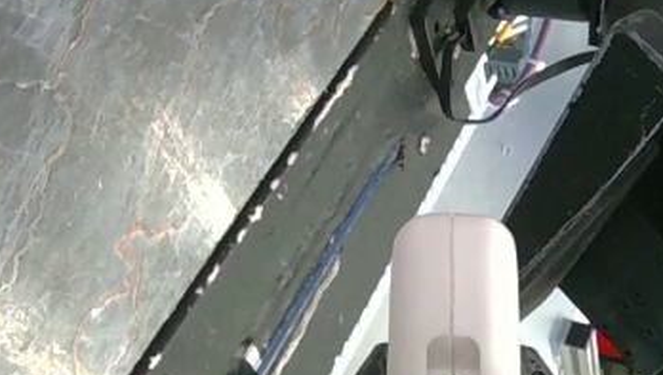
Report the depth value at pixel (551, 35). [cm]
59.8
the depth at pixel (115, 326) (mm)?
301
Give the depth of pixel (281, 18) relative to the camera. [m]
0.350
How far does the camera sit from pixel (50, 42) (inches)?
10.3
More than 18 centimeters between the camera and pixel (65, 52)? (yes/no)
yes
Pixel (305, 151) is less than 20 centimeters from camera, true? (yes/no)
no
